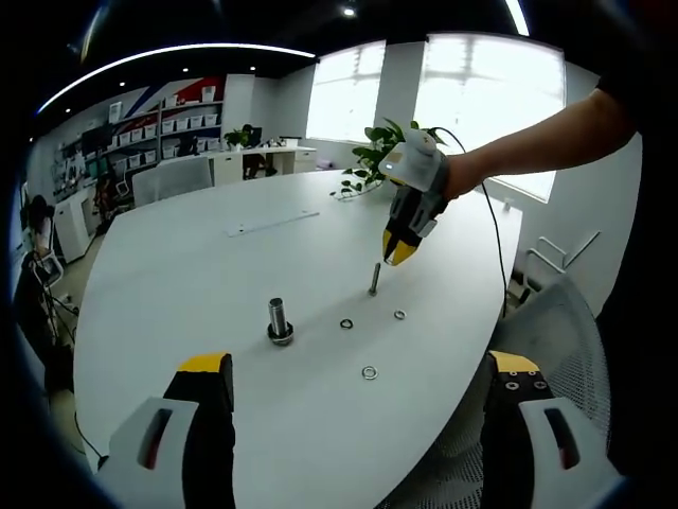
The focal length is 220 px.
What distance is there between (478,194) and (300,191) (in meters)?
1.496

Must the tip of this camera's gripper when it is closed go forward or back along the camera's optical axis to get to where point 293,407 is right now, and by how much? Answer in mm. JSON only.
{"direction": "forward", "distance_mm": 81}

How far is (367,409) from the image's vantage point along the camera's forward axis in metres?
0.206

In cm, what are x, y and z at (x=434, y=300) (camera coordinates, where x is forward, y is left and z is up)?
(38.6, -15.1, -7.5)

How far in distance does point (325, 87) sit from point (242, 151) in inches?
84.44

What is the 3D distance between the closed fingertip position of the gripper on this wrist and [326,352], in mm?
170

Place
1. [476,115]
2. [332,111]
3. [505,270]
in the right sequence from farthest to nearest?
[332,111] → [476,115] → [505,270]

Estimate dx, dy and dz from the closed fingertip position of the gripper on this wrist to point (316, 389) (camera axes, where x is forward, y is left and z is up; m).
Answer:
(0.106, 0.044, -0.088)

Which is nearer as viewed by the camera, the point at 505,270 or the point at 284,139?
the point at 505,270

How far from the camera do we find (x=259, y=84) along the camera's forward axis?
3.787 m

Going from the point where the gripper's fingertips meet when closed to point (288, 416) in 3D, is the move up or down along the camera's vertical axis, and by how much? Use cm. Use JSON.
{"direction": "down", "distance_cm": 10.6}

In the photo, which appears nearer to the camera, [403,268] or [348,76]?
[403,268]

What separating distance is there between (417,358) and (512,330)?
187mm

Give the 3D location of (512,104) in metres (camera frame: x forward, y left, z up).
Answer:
(1.540, -1.765, 1.708)

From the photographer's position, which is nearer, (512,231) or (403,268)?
(403,268)

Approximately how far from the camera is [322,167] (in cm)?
382.1

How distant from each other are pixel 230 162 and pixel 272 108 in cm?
334.1

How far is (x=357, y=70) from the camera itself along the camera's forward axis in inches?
107.98

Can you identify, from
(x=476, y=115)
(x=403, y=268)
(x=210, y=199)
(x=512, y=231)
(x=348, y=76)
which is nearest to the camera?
(x=403, y=268)

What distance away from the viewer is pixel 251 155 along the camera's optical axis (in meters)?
2.993

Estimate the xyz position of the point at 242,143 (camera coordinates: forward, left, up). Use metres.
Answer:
(2.756, 1.651, 1.740)

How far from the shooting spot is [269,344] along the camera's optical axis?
0.875ft

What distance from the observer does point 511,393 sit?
61mm

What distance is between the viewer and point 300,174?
4.078 ft

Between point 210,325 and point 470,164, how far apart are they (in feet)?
1.435

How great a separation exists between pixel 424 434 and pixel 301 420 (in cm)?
13.3

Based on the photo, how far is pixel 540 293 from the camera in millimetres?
286
